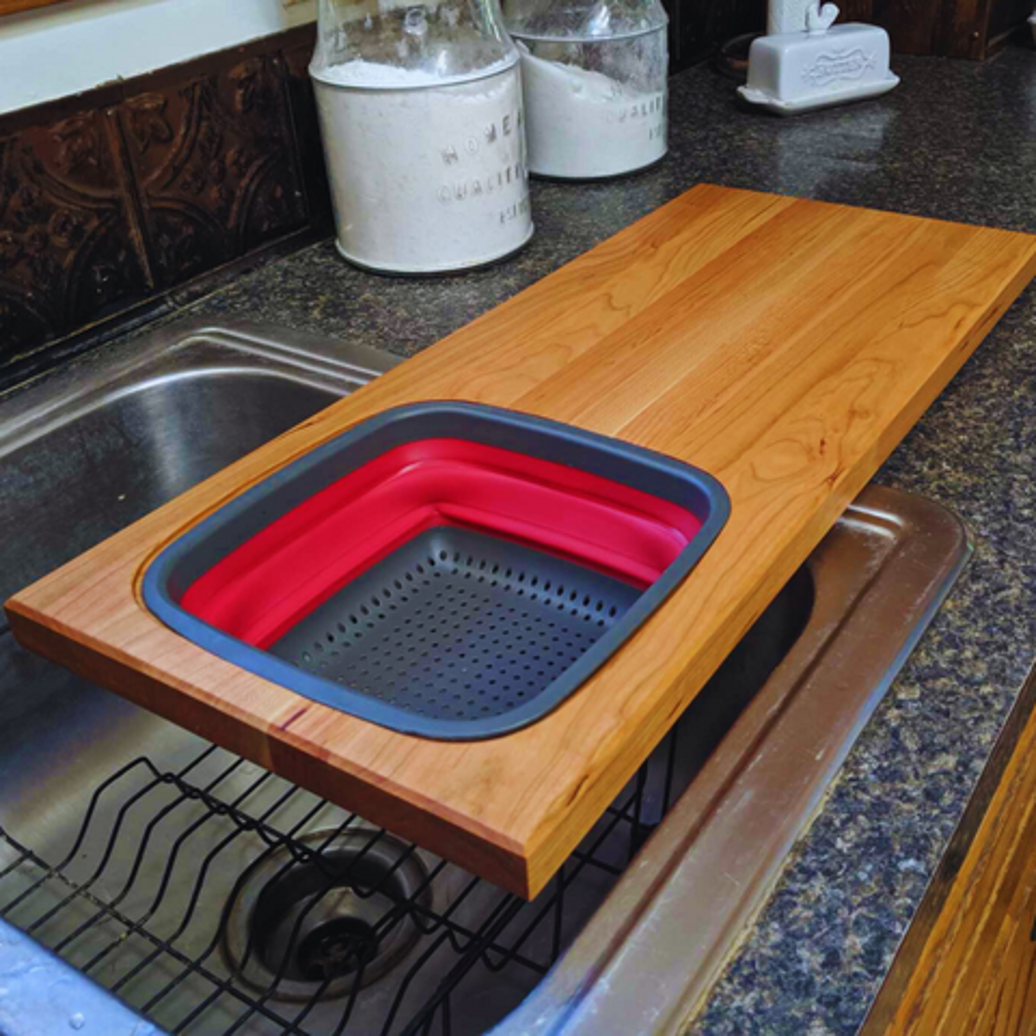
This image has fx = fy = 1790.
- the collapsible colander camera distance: 0.87 m
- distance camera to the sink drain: 0.91 m
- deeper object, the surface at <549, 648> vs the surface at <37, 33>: the surface at <37, 33>
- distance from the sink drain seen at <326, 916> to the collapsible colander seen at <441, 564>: 0.19 m
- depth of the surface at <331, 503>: 0.84 m
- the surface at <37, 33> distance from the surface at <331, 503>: 0.33 m
